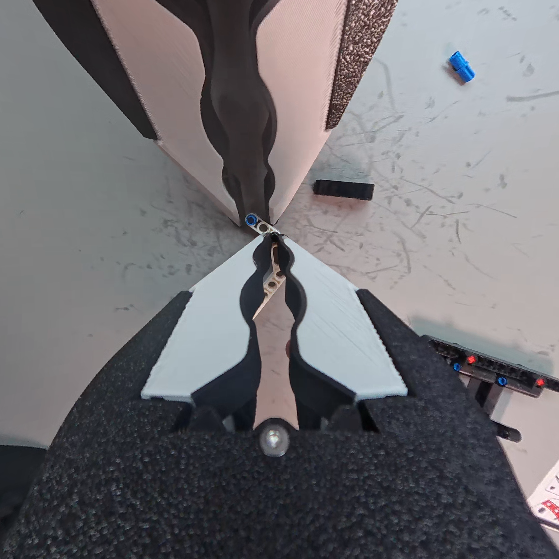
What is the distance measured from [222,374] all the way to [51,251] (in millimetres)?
156

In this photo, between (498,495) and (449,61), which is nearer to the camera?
(498,495)

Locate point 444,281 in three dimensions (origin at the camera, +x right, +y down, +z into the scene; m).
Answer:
(0.102, 0.001, 0.171)

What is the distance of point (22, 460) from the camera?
0.189 meters

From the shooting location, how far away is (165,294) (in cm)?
16.8

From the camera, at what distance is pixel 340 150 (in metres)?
0.148

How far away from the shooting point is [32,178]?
147 mm

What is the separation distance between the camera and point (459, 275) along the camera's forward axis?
0.558ft

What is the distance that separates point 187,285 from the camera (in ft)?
0.549

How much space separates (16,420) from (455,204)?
318 mm

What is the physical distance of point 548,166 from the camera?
153mm

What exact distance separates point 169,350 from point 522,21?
223 millimetres

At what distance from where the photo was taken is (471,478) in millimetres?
53

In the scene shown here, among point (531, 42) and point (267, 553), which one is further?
point (531, 42)

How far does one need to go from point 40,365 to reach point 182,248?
0.124 meters

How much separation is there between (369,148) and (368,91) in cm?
2.8

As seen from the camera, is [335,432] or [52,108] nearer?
[335,432]

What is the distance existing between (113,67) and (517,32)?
191mm

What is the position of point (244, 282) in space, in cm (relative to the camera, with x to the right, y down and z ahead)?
(-1.3, 0.1, 9.9)

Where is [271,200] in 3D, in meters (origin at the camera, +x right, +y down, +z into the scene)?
(-0.004, -0.038, 0.127)

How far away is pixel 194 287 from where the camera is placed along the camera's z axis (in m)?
0.098
